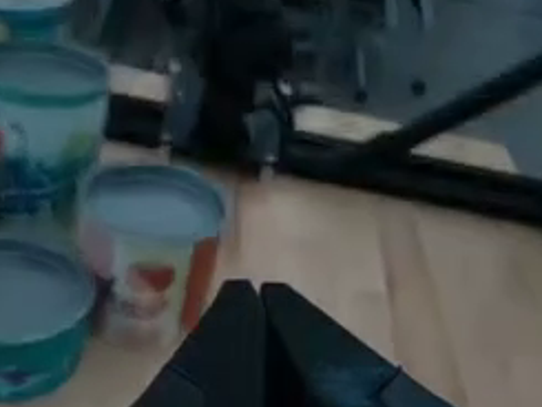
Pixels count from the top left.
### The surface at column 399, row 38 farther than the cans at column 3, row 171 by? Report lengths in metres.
Roughly 3.439 m

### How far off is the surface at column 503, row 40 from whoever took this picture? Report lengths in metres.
Roughly 4.069 m

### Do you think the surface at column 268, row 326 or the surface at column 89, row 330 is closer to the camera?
The surface at column 268, row 326

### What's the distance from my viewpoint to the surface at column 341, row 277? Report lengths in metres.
Roughly 0.625 m

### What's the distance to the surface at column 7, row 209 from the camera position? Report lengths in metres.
Roughly 0.321 m

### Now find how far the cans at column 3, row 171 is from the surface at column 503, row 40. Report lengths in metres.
Roughly 4.102 m

